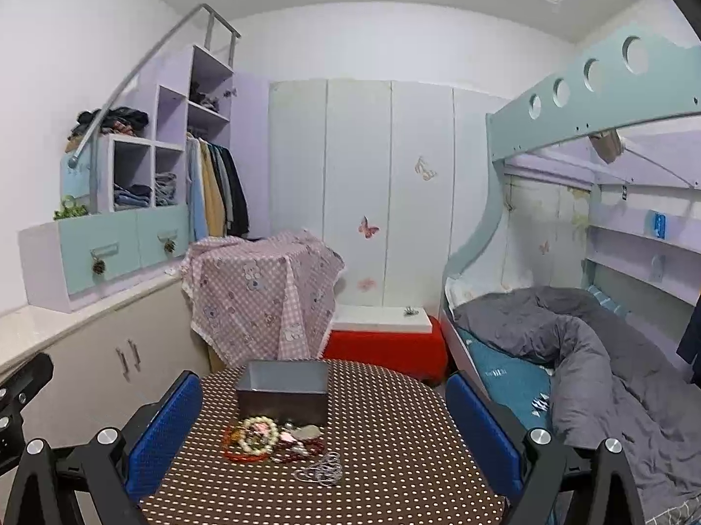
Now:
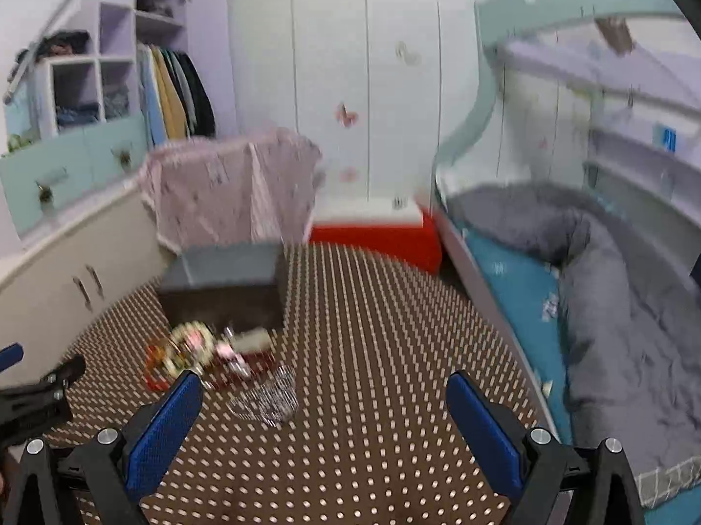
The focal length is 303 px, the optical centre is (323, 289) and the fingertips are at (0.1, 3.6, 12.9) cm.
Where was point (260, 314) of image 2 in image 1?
[313, 414]
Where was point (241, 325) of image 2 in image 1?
[297, 421]
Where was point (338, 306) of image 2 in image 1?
[366, 413]
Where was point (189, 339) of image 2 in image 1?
[259, 428]
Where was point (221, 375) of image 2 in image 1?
[285, 454]
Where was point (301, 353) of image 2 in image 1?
[341, 445]
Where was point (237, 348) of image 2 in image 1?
[296, 436]
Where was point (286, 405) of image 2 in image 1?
[335, 475]
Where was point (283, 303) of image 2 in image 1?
[328, 408]
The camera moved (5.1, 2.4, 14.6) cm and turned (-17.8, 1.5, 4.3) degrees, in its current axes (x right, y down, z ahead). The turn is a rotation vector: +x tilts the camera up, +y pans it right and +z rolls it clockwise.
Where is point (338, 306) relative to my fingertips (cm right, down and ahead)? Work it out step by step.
In image 1: (366, 413)
Lens distortion: too large to triangulate
Estimated depth ~ 36.3 cm
Right of the camera = (x - centre x) * depth / focal length = (338 - 323) * 36.3 / 303 = 1.8 cm
Down from the camera = (y - centre y) * depth / focal length = (306 - 289) * 36.3 / 303 = 2.0 cm
From the fingertips = (right, down, depth) - fingertips = (1.8, 2.0, 36.3) - (0.1, 3.6, 12.9) = (1.7, -1.6, 23.4) cm
Between the fingers? no
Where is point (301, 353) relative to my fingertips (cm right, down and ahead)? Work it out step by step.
In image 1: (341, 445)
Lens distortion: too large to triangulate
Estimated depth ~ 30.2 cm
Right of the camera = (x - centre x) * depth / focal length = (301 - 323) * 30.2 / 303 = -2.2 cm
Down from the camera = (y - centre y) * depth / focal length = (353 - 289) * 30.2 / 303 = 6.4 cm
From the fingertips = (right, down, depth) - fingertips = (-2.2, 6.4, 30.2) - (0.1, 3.6, 12.9) = (-2.3, 2.8, 17.3) cm
Between the fingers? no
